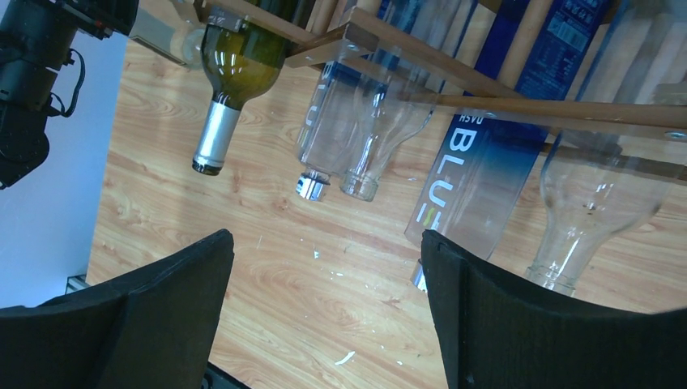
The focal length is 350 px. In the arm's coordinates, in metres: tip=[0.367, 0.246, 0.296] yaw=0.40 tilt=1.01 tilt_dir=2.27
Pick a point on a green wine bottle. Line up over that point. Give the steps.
Green wine bottle: at (244, 50)
Spot straight below the gripper: (437, 226)
Offset right in the image ≈ -0.130 m
Offset up in the image ≈ 0.154 m
Image right, in the arm's axes = (cos(yaw), sin(yaw)) = (cos(0.40), sin(0.40)) = (0.921, 0.389)
Image up, in the arm's axes = (-sin(yaw), cos(yaw)) = (-0.389, 0.921)
Move = offset right * image right + offset up * image up = -0.130 * (0.921, 0.389) + 0.154 * (-0.389, 0.921) = (-0.180, 0.091) m
Target = tip + move = (0.367, 0.246) + (-0.180, 0.091) = (0.187, 0.337) m
Length of the move = sqrt((-0.180)^2 + 0.091^2) = 0.202 m
Lined up to begin with (within 0.02 m)? 0.202 >= 0.02, so no
